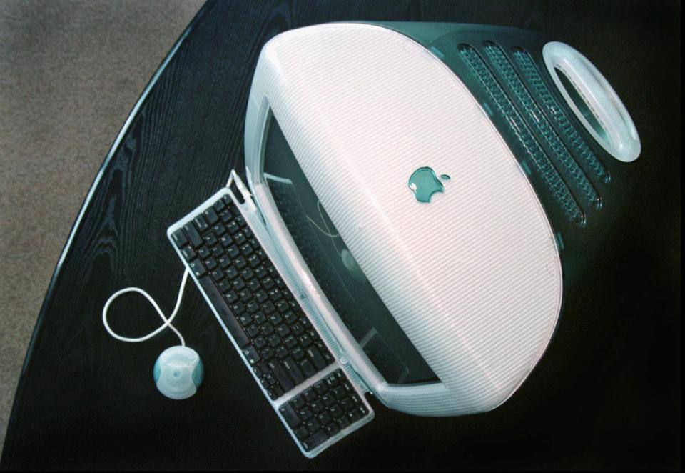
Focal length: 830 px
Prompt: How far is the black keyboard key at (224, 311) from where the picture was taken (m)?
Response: 1.10 m.

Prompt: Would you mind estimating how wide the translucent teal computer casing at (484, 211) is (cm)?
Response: 39 cm.

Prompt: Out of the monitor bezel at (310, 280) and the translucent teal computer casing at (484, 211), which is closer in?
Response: The translucent teal computer casing.

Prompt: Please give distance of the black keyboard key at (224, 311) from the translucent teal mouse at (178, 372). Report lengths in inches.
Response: 4 in.

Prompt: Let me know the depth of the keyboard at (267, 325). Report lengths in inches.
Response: 43 in.

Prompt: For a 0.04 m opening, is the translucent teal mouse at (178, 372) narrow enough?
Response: Nope.

